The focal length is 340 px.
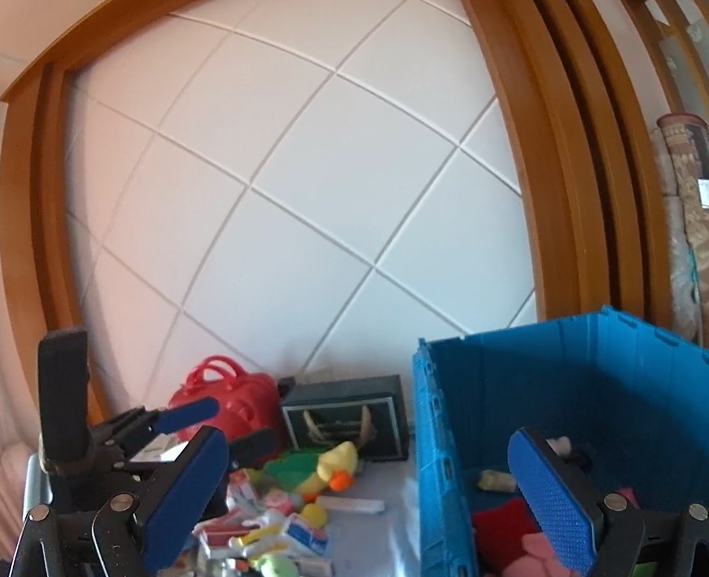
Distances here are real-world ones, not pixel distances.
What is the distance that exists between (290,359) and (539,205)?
801mm

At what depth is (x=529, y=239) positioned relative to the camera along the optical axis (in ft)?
2.69

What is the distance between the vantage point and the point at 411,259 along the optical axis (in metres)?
0.91

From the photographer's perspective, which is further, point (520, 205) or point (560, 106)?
point (520, 205)

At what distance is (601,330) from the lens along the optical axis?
54.2 centimetres

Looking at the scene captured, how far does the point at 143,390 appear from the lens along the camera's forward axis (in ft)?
3.23

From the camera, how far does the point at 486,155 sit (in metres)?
0.86

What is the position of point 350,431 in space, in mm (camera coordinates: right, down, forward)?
(-11, 320, 717)

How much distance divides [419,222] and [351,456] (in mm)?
609

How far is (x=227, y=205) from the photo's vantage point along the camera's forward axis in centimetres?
91.6

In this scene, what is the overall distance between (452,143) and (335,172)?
333 millimetres

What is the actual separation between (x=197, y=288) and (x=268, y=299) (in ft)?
0.76

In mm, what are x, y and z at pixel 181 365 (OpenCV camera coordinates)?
(-555, 231, 970)

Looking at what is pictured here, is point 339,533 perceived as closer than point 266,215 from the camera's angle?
Yes

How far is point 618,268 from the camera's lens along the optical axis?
748 millimetres

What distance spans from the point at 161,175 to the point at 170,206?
113mm

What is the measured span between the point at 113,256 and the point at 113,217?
130 mm

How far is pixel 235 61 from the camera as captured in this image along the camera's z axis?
864 millimetres

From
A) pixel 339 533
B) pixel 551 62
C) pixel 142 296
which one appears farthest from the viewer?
pixel 142 296

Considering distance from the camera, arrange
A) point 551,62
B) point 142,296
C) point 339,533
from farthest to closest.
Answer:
point 142,296 > point 551,62 > point 339,533

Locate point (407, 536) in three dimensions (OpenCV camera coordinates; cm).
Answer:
(8.7, 42.0, 46.5)

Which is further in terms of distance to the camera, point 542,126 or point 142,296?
point 142,296

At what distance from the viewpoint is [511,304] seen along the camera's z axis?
2.965 feet
